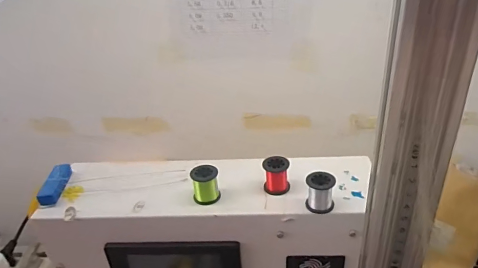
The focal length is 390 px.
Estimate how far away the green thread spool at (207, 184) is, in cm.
39.0
